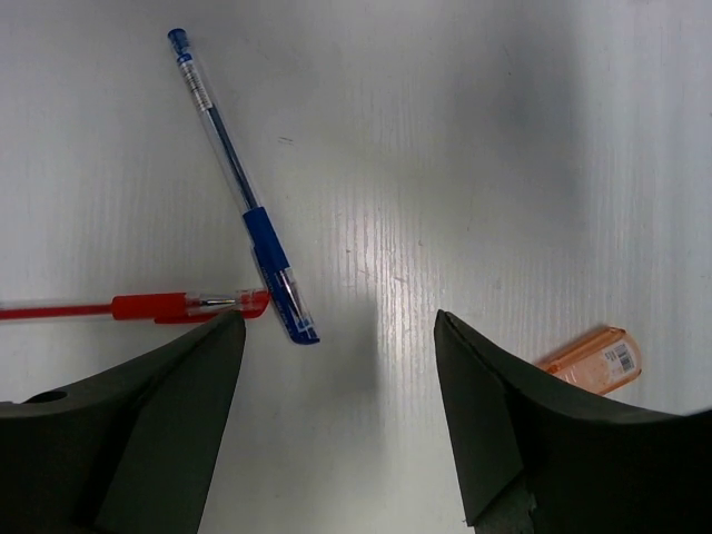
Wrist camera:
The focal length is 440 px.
how much do we shift the wrist sideways to center the fingers on the blue pen at (270,256)
Measure in centimetres.

3 centimetres left

What side-to-side motion aligns the claw with the red pen at (167,308) (centimetres)?

8 centimetres left

Along the approach vector, what's the offset from the TCP to the blue pen at (270,256) (centimetres)?

4 centimetres

